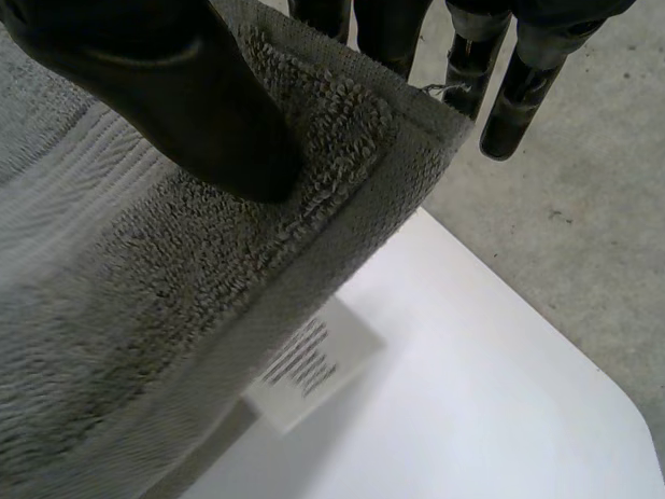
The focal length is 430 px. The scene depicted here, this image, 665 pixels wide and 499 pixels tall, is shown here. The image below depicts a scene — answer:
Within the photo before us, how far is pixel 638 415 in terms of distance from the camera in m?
0.503

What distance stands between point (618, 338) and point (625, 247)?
115 mm

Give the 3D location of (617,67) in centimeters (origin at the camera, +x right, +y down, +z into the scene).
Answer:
(31.0, -19.9, 45.7)

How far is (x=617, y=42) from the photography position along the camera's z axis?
1.483ft

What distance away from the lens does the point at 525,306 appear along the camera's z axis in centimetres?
53.9

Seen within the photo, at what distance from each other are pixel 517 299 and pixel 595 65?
284 mm

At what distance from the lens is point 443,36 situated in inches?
20.99

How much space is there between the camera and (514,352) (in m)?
0.461

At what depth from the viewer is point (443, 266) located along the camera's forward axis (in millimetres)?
508

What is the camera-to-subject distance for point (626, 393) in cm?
52.4

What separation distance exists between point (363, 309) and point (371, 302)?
1.6 centimetres

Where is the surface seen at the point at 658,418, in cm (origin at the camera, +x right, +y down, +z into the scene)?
(39.8, 20.7, 51.5)

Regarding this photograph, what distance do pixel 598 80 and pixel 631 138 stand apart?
74 millimetres

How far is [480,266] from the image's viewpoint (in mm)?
550
